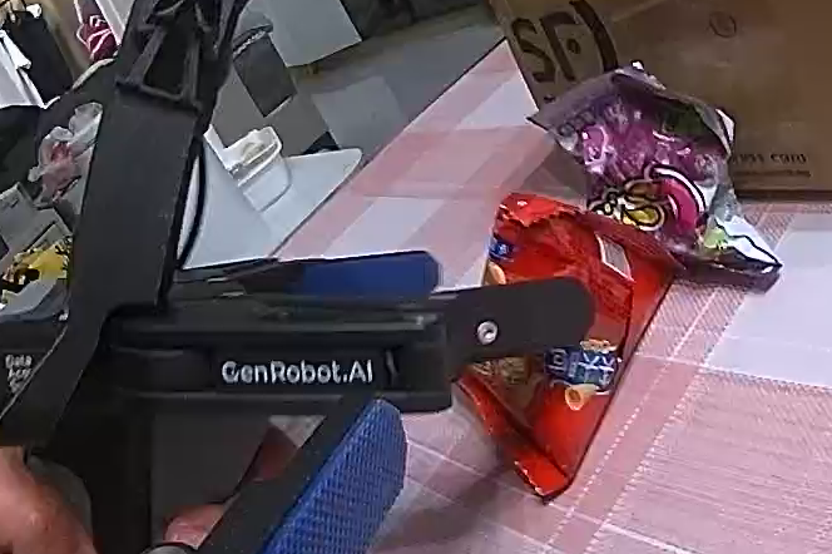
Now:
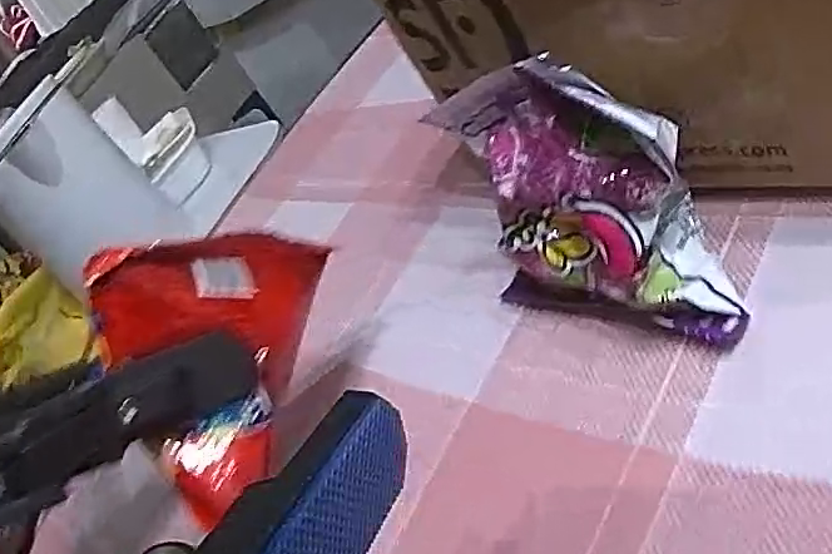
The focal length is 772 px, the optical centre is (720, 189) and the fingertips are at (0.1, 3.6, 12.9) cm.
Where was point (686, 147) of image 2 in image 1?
[734, 151]
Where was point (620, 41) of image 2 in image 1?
[691, 65]
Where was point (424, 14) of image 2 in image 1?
[540, 35]
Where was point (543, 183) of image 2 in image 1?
[629, 160]
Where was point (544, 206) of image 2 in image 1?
[627, 180]
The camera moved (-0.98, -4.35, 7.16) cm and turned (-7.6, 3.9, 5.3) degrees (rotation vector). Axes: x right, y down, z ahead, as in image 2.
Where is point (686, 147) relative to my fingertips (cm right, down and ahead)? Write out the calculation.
In image 1: (734, 151)
Lens distortion: small
Corrected for the turn = (734, 151) rotated by (7.6, -3.9, -5.3) degrees = (673, 48)
Shift in y = 48 - 147 = -99 px
Pixels from centre = 48 - 189 = -141 px
Depth = (focal length * move down - pixels from centre * move ahead) / shift = (772 * (-4.35) - (-141) * 7.16) / (-99) = (-3358.2 - (-1009.56)) / (-99) = -2348.64 / (-99) = 23.7 cm
Right of the camera = (x - centre x) * depth / focal length = (686 - 720) * 23.7 / 772 = -1.0 cm
Down from the camera = (y - centre y) * depth / focal length = (147 - 189) * 23.7 / 772 = -1.3 cm
From the fingertips = (right, down, depth) - fingertips = (-1.0, -1.3, 23.7) - (0.1, 3.6, 12.9) = (-1.1, -4.9, 10.8) cm
Would the fingertips close on that exact spot? no
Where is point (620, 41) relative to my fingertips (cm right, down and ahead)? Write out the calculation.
In image 1: (691, 65)
Lens distortion: small
Corrected for the turn = (691, 65) rotated by (7.6, -3.9, -5.3) degrees = (620, -38)
Shift in y = -38 - 41 = -79 px
Pixels from centre = -38 - 189 = -227 px
Depth = (focal length * move down - pixels from centre * move ahead) / shift = (772 * (-4.35) - (-227) * 7.16) / (-79) = (-3358.2 - (-1625.32)) / (-79) = -1732.88 / (-79) = 21.9 cm
Right of the camera = (x - centre x) * depth / focal length = (620 - 720) * 21.9 / 772 = -2.8 cm
Down from the camera = (y - centre y) * depth / focal length = (41 - 189) * 21.9 / 772 = -4.2 cm
From the fingertips = (right, down, depth) - fingertips = (-2.8, -4.2, 21.9) - (0.1, 3.6, 12.9) = (-2.9, -7.8, 9.0) cm
Would the fingertips close on that exact spot? no
